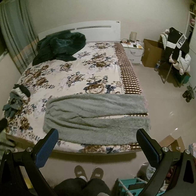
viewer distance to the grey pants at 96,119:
67.7cm.
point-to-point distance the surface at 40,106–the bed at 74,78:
45.9cm.
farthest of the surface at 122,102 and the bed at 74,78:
The bed at 74,78.
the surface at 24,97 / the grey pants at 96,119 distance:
85.7cm.
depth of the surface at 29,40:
124.8cm.
